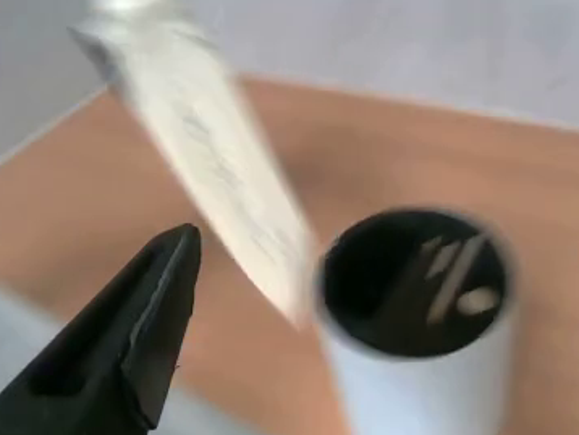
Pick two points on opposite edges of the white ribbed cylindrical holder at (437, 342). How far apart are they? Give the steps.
True size ~ 12.8 cm
Endpoints: (326, 349), (511, 339)
Apparent size = sqrt((511 - 326)**2 + (349 - 339)**2) = 185 px
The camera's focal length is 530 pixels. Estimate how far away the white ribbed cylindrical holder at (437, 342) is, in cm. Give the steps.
Depth = focal length * true size / apparent size = 530 * 12.8 / 185 = 36.7 cm
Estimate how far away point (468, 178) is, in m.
0.774
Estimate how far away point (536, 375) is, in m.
0.539
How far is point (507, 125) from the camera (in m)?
0.829
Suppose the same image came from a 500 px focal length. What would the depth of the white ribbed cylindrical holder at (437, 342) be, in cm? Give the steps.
Depth = focal length * true size / apparent size = 500 * 12.8 / 185 = 34.6 cm
